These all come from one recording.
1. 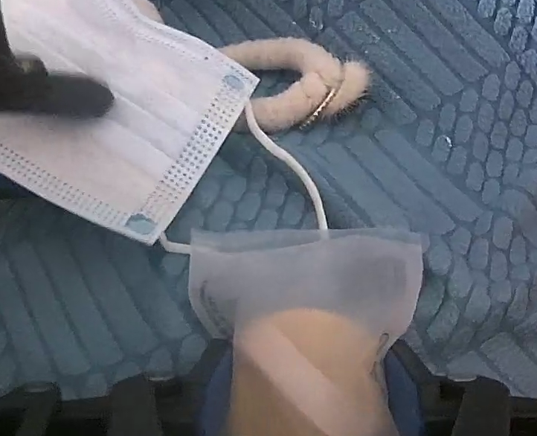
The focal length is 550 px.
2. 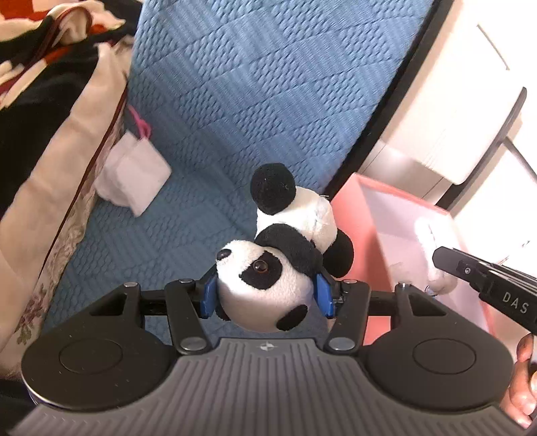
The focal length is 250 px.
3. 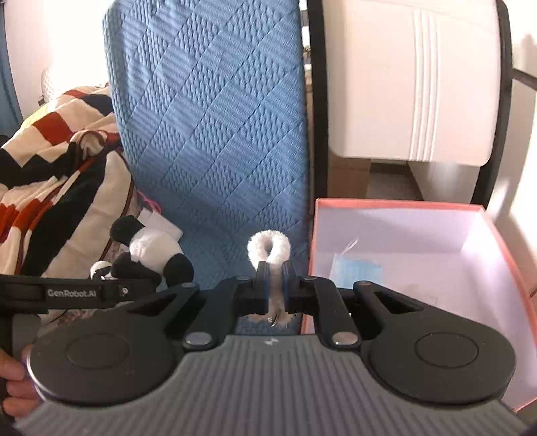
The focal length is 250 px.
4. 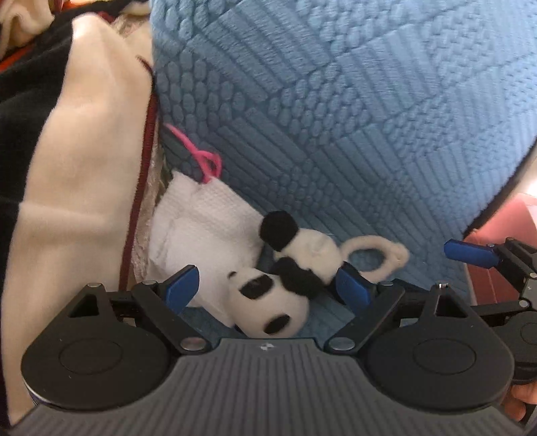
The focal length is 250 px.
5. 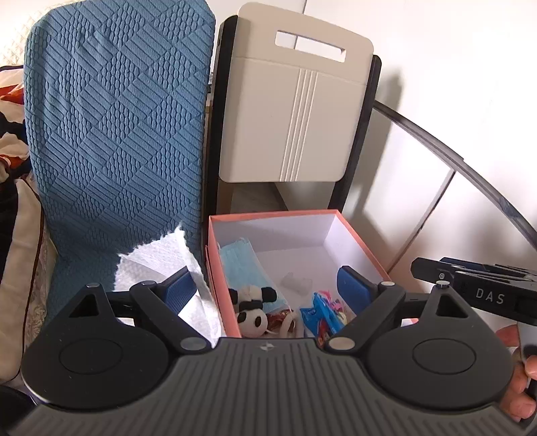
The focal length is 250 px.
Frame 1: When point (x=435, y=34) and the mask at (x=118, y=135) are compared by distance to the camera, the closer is the mask at (x=118, y=135).
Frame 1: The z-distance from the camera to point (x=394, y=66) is 23.6 cm.
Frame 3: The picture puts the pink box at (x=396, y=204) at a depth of 36.0 cm.
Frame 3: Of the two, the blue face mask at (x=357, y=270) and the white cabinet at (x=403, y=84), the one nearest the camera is the white cabinet.
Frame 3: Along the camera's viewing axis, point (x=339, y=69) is 28.7 cm out.
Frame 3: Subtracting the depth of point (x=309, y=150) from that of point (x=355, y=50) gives -9.2 cm.
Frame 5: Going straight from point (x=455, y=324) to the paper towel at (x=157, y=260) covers 52.9 cm.
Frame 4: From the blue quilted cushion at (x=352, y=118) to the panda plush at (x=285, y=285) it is 12.9 cm.
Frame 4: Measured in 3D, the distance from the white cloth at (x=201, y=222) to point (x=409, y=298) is 14.9 cm.
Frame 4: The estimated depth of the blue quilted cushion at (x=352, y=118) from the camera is 16.5 cm.
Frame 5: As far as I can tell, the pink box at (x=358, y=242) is 52.5 cm from the camera.
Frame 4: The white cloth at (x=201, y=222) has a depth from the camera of 18.5 cm.
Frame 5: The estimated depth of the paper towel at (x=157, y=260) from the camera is 49.0 cm.
